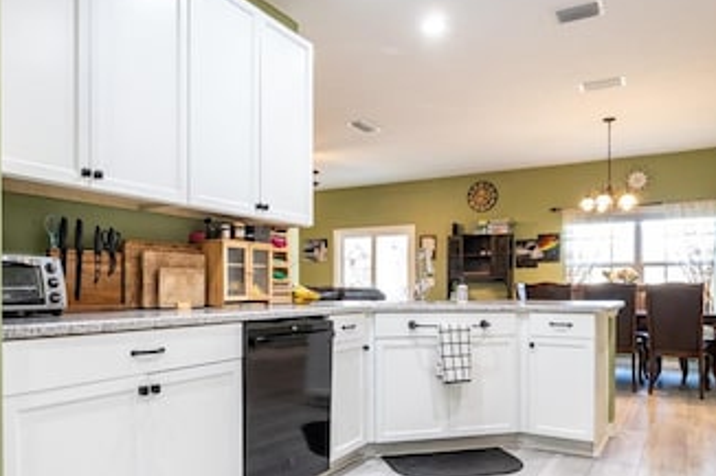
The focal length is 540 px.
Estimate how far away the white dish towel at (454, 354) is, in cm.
311.3
